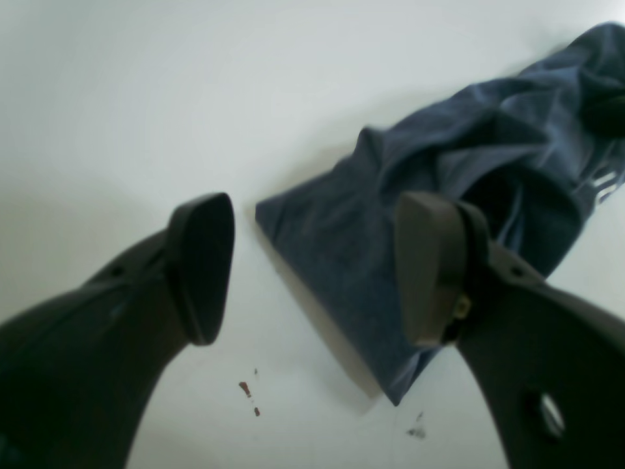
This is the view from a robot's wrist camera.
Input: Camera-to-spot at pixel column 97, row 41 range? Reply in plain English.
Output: The spot at pixel column 97, row 41 lies at roughly 0.231 m from the camera.
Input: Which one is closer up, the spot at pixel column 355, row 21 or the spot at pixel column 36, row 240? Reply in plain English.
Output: The nearer to the camera, of the spot at pixel column 355, row 21 and the spot at pixel column 36, row 240, is the spot at pixel column 36, row 240.
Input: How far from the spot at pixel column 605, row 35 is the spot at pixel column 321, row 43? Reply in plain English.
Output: distance from the spot at pixel column 321, row 43 to the spot at pixel column 605, row 35 is roughly 0.290 m
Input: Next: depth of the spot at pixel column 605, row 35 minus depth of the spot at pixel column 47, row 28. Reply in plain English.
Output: The additional distance from the camera to the spot at pixel column 605, row 35, beyond the spot at pixel column 47, row 28, is 0.108 m.
